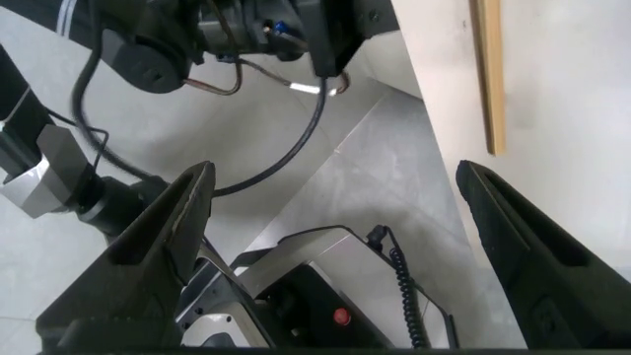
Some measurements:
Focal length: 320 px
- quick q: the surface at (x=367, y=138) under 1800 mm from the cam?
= yes
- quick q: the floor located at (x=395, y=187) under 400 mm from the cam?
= no
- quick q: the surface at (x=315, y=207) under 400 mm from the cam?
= no
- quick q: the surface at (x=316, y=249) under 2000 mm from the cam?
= yes
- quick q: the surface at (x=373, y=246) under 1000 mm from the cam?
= yes
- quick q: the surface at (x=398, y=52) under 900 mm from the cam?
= yes
